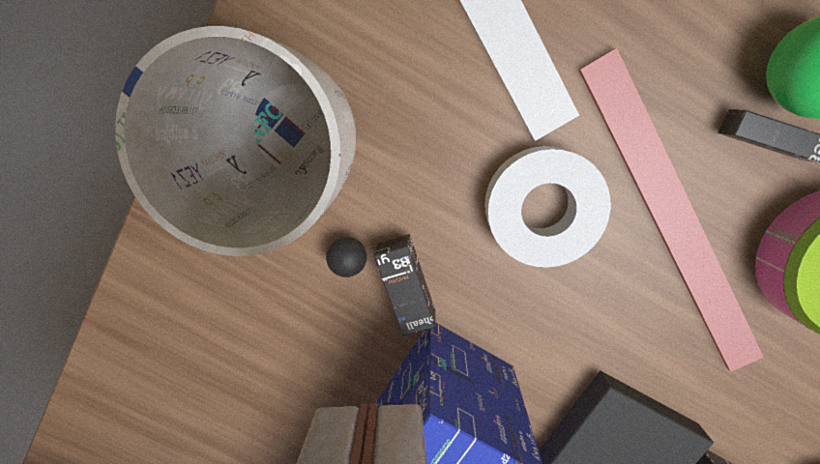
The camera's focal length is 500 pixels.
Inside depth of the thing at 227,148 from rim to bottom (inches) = 4.2
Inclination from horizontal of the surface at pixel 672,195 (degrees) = 0
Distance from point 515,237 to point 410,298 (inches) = 2.9
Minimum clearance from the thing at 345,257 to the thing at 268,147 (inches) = 1.3
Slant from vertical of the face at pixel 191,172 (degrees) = 4
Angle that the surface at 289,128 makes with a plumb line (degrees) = 90
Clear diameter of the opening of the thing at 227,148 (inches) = 3.2
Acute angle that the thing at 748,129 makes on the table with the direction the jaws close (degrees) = 18
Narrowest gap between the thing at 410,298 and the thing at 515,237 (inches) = 1.9
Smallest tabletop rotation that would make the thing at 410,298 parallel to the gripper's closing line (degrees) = 73
